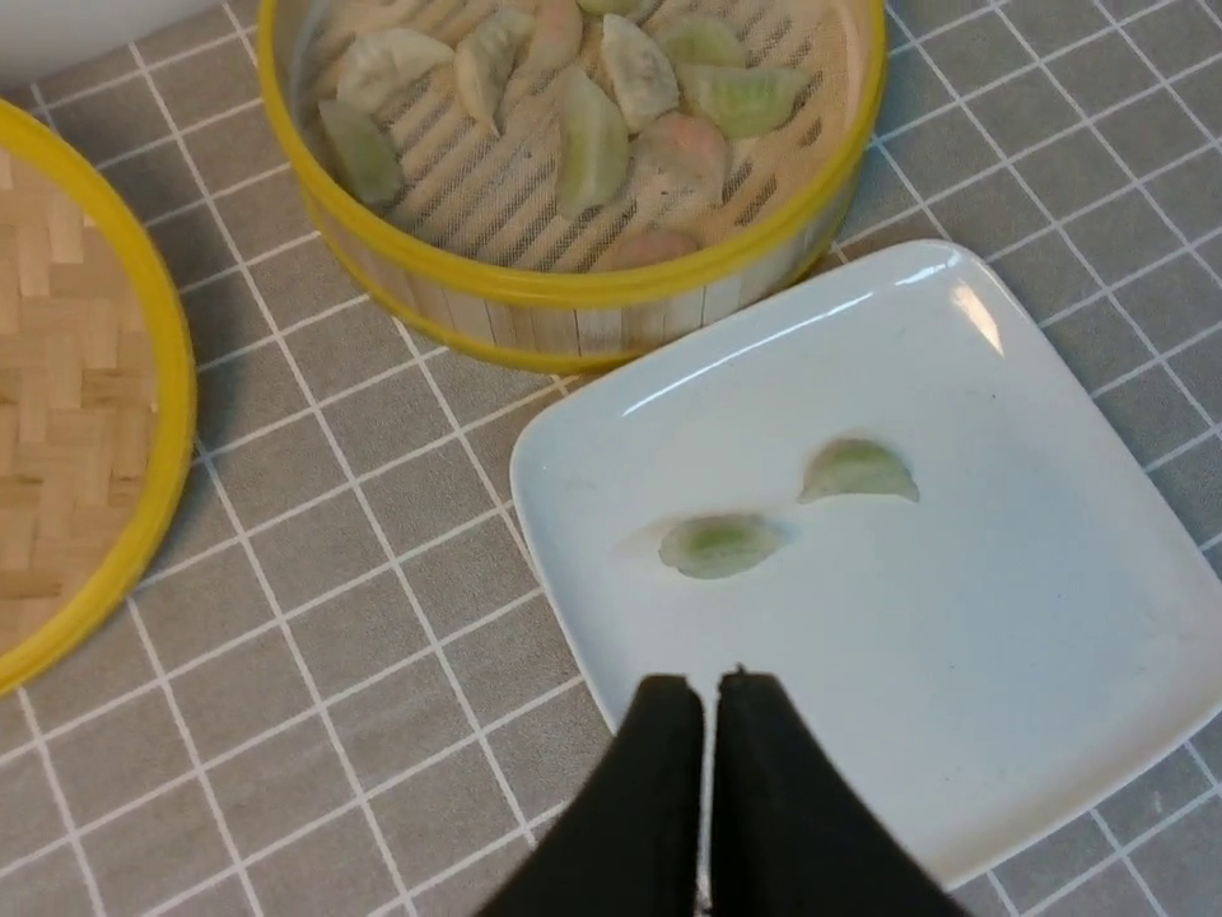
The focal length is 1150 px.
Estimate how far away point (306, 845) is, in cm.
42.0
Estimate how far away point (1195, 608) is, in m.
0.45
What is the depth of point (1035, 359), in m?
0.49
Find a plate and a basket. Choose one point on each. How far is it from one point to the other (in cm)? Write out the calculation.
Plate: at (994, 632), depth ≈ 45.9 cm
Basket: at (27, 335), depth ≈ 45.8 cm
Gap across the image ≈ 40.2 cm
Depth gap = 45.9 − 45.8 = 0.1 cm
Total distance = √(gap across the image² + depth gap²) = √(40.2² + 0.1²) = 40.2 cm
